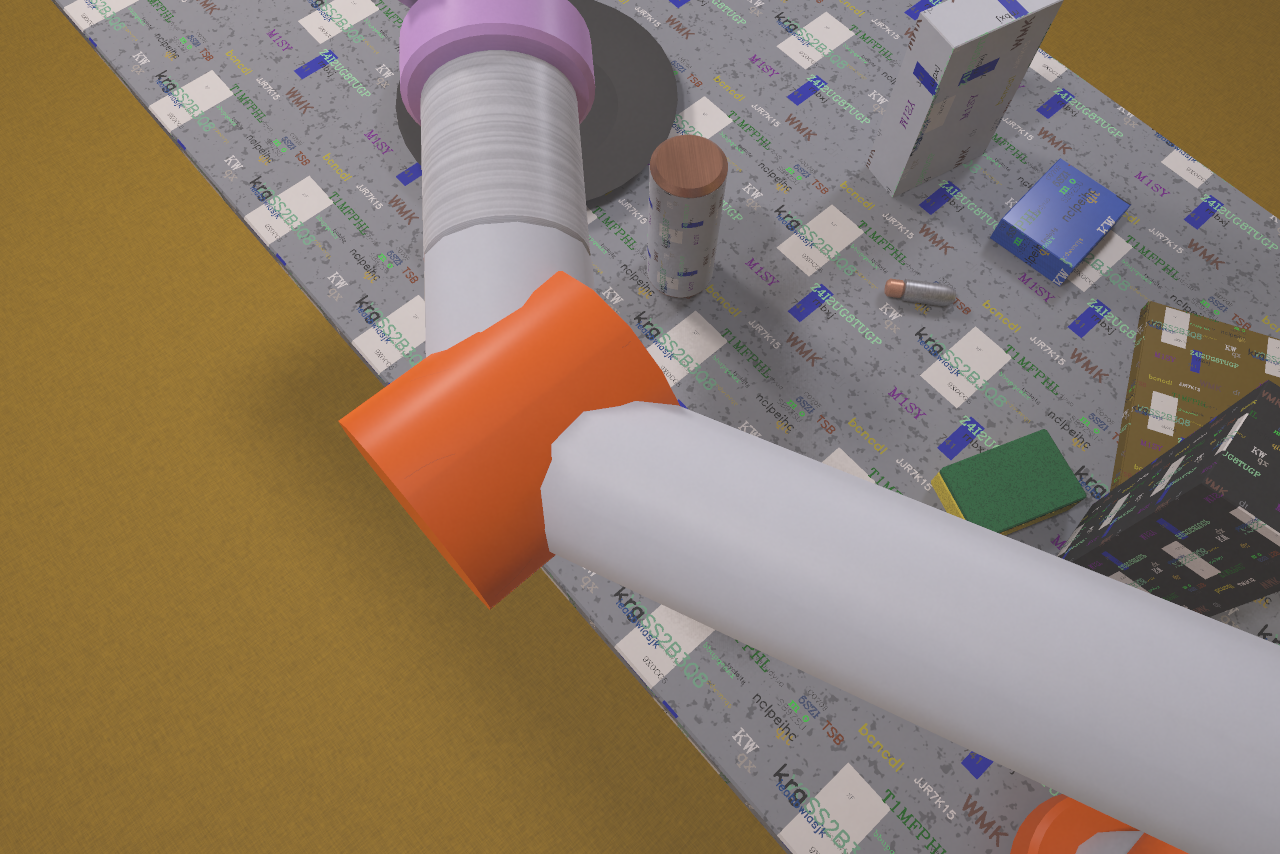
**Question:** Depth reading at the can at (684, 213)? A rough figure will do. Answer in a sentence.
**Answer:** From the lens, the can at (684, 213) is about 63 cm away.

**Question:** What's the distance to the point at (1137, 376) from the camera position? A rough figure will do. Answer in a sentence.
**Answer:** From the viewpoint of this photo, the point at (1137, 376) is 69 cm away.

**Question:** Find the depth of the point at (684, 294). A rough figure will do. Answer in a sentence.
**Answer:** Judging by eye, the point at (684, 294) is 72 cm from the camera.

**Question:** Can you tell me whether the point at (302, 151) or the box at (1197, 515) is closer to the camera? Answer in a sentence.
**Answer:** Of the point at (302, 151) and the box at (1197, 515), the lower depth value goes to the box at (1197, 515).

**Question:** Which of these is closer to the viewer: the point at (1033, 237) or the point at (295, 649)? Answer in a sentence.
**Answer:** Of the point at (1033, 237) and the point at (295, 649), the camera is closer to the point at (1033, 237).

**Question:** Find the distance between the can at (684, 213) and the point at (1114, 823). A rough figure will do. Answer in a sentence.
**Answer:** distance from the can at (684, 213) to the point at (1114, 823) is roughly 46 cm

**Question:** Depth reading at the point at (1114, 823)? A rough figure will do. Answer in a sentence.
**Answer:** The distance between the lens and the point at (1114, 823) is 55 cm.

